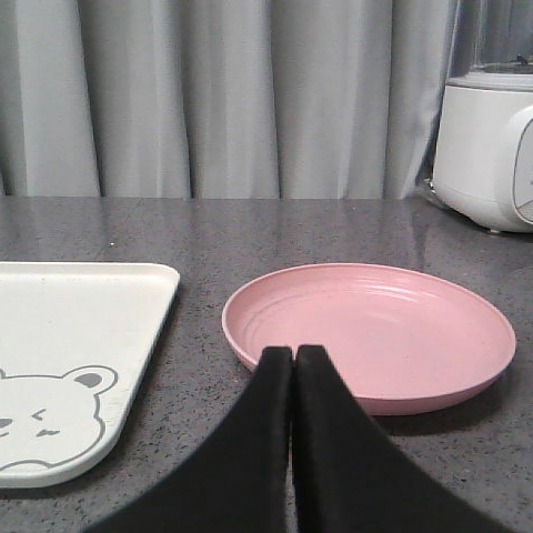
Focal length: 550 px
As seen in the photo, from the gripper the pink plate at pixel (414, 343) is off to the right.
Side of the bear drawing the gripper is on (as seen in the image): right
